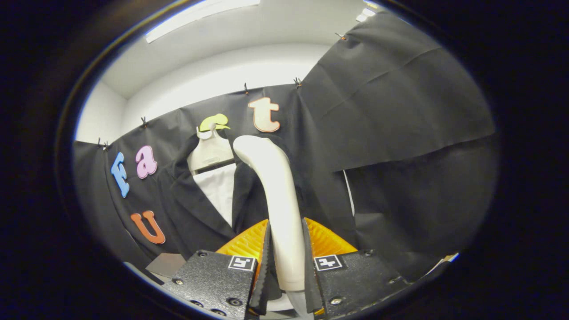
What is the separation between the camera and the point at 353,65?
1.406 ft

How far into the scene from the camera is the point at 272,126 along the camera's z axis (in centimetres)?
88.1

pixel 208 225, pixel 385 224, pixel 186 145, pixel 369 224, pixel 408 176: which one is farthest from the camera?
pixel 369 224

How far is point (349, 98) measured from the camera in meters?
0.548

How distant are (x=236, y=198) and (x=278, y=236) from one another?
208 millimetres

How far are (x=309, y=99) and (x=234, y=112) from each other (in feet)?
1.626

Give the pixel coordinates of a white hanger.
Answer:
(208, 154)

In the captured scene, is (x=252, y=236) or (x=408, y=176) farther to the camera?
(x=408, y=176)

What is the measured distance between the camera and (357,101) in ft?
1.688

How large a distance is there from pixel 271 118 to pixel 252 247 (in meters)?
0.908

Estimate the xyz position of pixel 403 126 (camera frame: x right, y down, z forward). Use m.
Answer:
(0.394, -0.138, 0.353)

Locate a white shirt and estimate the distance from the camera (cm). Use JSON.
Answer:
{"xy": [220, 188], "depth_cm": 29.9}

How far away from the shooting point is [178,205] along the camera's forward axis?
25.0 cm

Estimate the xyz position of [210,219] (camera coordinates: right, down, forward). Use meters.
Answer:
(-0.172, 0.146, 0.256)

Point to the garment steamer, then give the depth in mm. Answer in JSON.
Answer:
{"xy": [278, 200], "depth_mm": 125}

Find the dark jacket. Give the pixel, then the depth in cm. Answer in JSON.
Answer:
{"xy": [195, 209], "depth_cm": 25.3}

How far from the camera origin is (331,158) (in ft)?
2.667

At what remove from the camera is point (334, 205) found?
0.843m

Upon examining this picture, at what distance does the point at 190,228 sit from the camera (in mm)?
240

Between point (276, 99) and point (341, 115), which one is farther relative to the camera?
point (276, 99)

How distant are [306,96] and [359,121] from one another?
1.633ft
